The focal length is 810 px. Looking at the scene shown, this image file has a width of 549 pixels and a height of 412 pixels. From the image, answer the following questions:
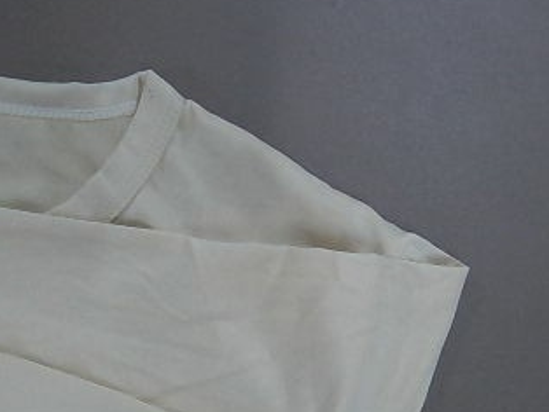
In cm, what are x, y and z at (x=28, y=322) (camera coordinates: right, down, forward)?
(-9.7, 4.7, 33.4)

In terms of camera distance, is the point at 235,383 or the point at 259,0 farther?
the point at 259,0

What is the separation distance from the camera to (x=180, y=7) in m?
0.372

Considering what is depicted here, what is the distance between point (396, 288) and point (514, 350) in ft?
0.202

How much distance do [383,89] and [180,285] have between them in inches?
5.00

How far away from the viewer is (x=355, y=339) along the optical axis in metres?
0.343

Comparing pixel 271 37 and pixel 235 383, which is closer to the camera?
pixel 235 383

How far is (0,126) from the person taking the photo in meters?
0.352

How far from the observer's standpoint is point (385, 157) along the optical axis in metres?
0.365

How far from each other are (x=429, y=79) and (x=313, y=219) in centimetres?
8.7

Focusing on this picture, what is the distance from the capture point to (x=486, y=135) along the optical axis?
1.221 ft

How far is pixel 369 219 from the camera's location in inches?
13.96

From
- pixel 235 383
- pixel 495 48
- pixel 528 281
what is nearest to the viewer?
pixel 235 383

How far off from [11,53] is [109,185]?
7.0 cm

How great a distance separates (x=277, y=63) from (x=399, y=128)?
62 millimetres

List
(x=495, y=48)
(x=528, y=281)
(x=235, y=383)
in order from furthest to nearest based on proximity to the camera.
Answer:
(x=495, y=48) > (x=528, y=281) > (x=235, y=383)

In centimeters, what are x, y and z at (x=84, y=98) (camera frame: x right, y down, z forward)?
(-7.9, -4.5, 35.8)

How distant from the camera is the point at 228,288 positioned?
13.55 inches

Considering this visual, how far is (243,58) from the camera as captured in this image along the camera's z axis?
369mm

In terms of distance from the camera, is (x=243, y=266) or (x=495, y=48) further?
(x=495, y=48)

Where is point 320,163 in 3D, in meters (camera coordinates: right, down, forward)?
(0.021, -0.019, 0.362)

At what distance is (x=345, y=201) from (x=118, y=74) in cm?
11.2

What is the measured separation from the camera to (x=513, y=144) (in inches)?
14.66
